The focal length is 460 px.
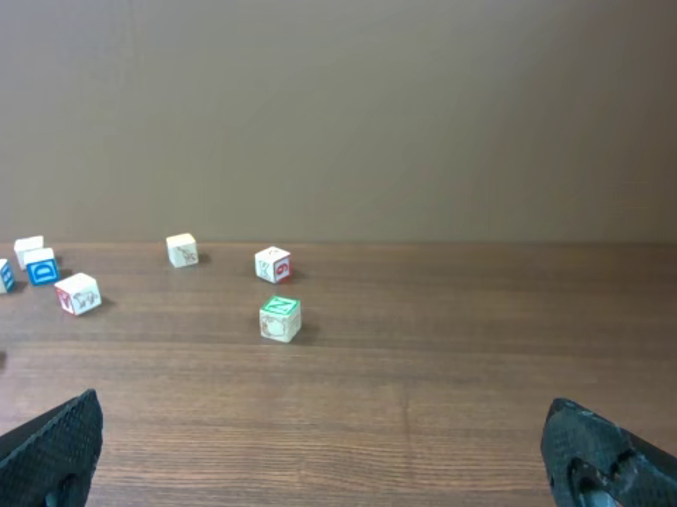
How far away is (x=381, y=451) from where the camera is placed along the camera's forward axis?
0.315 m

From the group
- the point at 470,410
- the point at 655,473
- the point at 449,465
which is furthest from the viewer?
the point at 470,410

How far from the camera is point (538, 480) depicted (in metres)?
0.297

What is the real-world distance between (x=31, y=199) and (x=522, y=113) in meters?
0.649

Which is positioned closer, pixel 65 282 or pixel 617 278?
pixel 65 282

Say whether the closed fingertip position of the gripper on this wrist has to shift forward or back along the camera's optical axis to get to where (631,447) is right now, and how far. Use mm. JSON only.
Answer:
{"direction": "back", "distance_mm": 23}

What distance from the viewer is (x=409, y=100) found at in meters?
0.560

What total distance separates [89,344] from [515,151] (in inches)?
21.04

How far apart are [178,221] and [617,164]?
58.5cm

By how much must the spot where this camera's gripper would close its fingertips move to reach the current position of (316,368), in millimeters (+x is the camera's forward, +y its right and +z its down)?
(299, -16, 64)

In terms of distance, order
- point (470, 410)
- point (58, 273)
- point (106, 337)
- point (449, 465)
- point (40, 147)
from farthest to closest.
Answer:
1. point (40, 147)
2. point (58, 273)
3. point (106, 337)
4. point (470, 410)
5. point (449, 465)

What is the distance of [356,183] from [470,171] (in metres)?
0.149

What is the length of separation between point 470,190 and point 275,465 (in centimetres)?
43.9

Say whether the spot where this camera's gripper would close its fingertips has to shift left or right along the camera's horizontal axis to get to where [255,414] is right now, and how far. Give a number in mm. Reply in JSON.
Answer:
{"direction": "left", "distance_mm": 59}

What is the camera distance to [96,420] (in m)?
0.092

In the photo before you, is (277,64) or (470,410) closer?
(470,410)

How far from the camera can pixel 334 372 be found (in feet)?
1.275

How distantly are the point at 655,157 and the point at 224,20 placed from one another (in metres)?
0.563

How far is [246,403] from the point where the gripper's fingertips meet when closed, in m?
0.280

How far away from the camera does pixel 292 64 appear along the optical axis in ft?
1.765

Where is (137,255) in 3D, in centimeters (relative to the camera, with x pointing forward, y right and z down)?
(58.2, -26.0, 0.3)

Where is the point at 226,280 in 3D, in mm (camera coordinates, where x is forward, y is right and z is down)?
(528, -131, 32)

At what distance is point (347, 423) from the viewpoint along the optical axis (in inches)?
13.32

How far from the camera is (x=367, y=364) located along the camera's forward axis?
1.310ft

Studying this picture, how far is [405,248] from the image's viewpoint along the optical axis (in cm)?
61.6

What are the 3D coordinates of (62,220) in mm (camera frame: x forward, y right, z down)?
(613, -380, -46)

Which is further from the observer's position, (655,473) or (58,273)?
(58,273)
